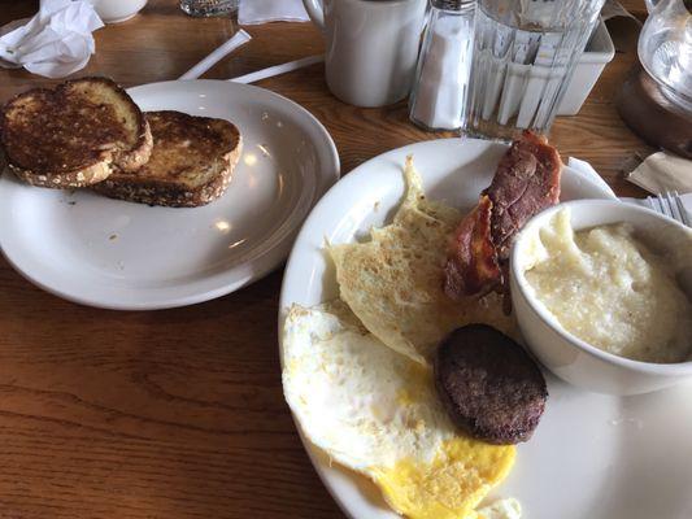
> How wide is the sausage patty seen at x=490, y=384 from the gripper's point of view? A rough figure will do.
About 67 millimeters.
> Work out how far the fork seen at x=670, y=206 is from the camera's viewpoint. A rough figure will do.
About 544 millimeters.
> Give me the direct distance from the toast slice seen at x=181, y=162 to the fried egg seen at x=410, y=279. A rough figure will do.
Straight line: 185 millimeters.
